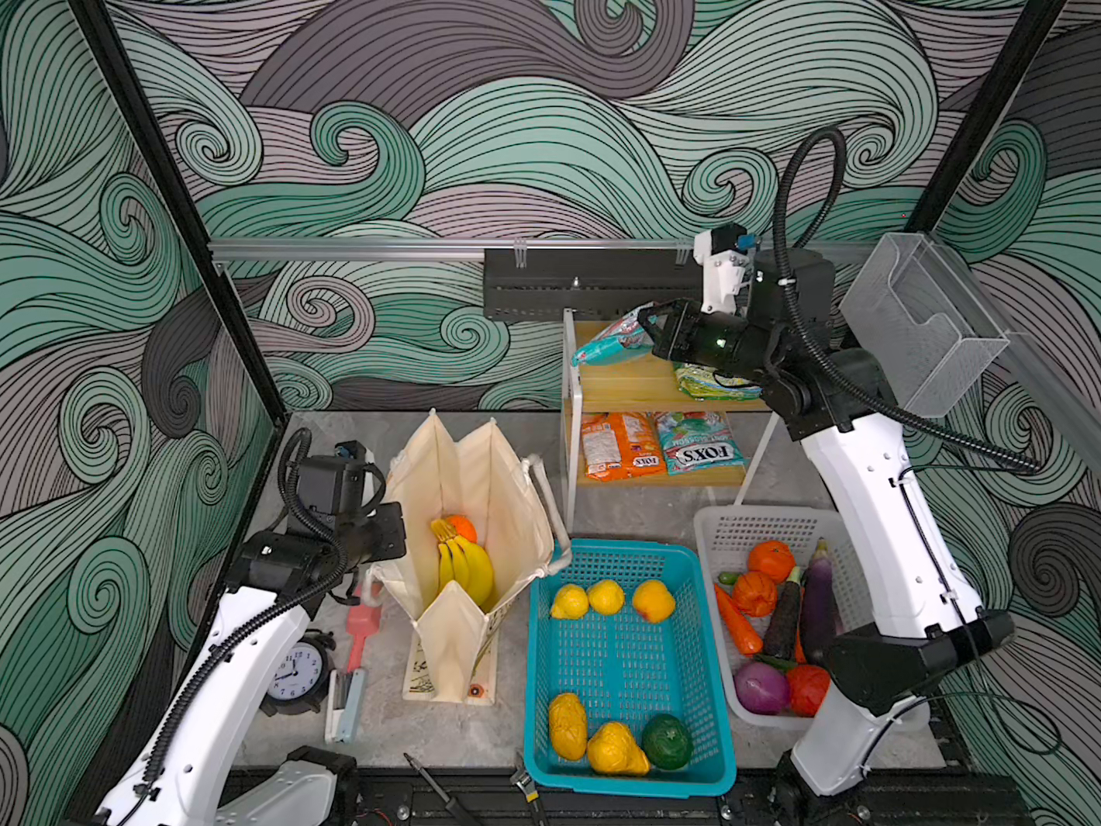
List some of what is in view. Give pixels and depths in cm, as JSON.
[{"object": "orange tangerine", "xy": [461, 525], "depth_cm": 98.2}, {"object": "cream floral tote bag", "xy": [481, 518], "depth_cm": 104.3}, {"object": "orange Fox's candy bag", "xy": [615, 446], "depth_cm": 93.6}]
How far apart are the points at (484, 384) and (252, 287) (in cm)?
47.4
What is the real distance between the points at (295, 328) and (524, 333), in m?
0.454
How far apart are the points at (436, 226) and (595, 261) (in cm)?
27.7
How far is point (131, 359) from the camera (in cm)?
81.2
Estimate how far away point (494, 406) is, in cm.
126.9
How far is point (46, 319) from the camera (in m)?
0.665
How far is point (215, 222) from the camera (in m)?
0.943
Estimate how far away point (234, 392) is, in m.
1.103
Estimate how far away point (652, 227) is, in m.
0.958
